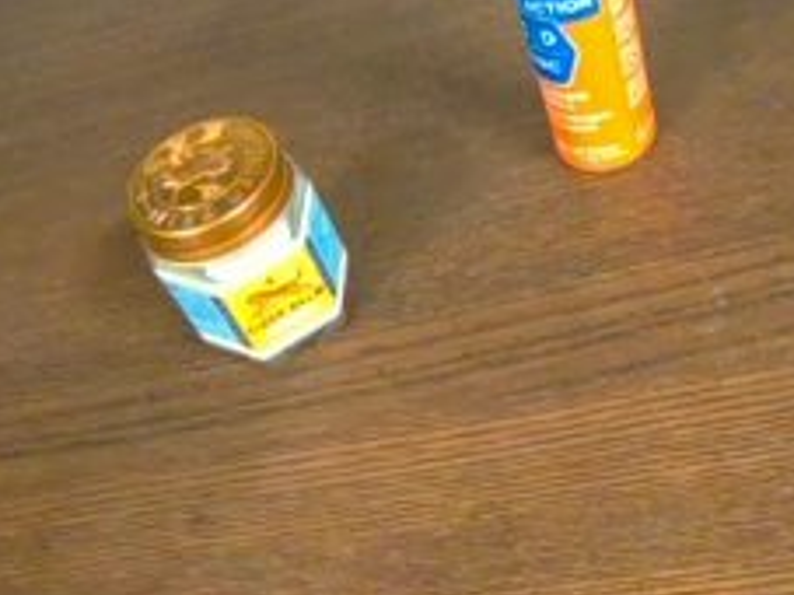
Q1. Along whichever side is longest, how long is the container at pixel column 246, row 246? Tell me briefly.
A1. Estimated 5.9 cm.

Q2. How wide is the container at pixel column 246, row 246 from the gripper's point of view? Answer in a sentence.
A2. I'd estimate 4.2 cm.

